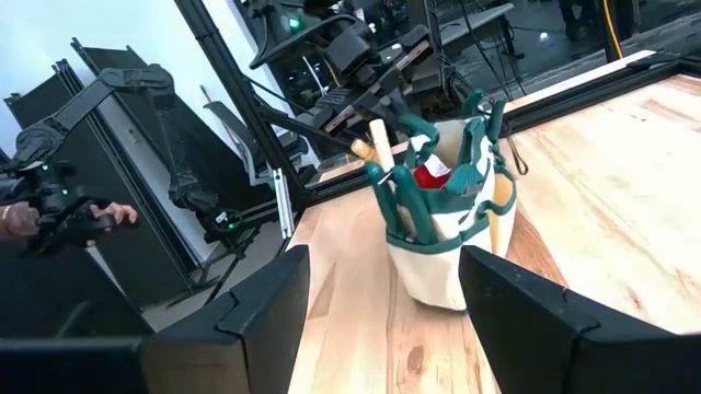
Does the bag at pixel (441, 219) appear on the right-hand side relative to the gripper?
yes

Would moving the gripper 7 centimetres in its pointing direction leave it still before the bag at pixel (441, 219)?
yes

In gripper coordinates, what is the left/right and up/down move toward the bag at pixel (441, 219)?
right 5.9 centimetres / down 6.6 centimetres

